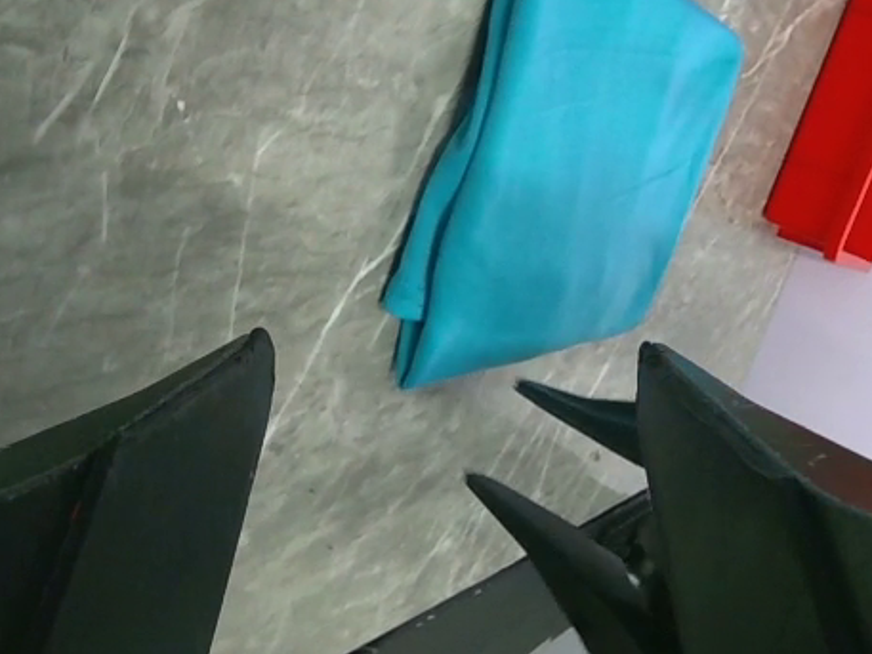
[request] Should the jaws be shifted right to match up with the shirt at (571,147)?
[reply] yes
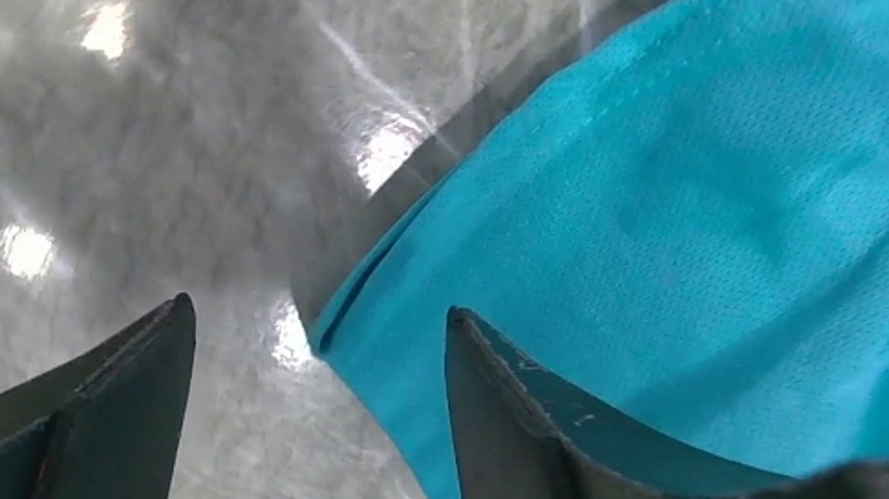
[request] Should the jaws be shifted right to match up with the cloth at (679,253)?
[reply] yes
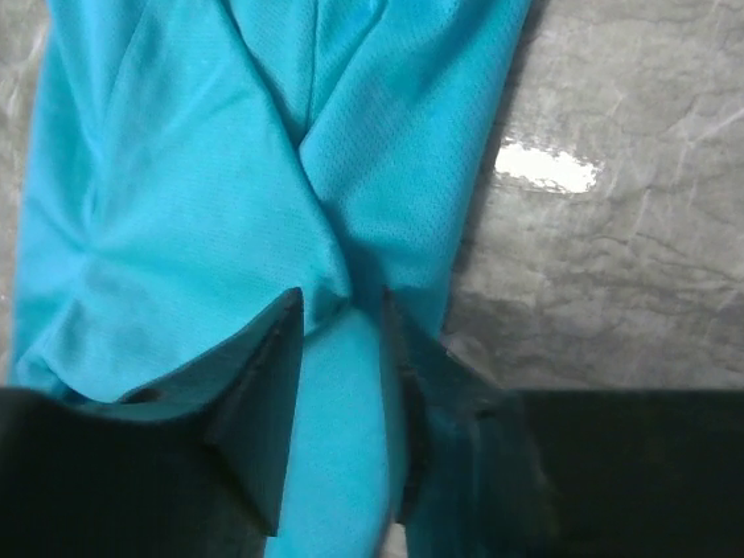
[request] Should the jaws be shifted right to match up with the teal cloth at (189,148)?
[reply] no
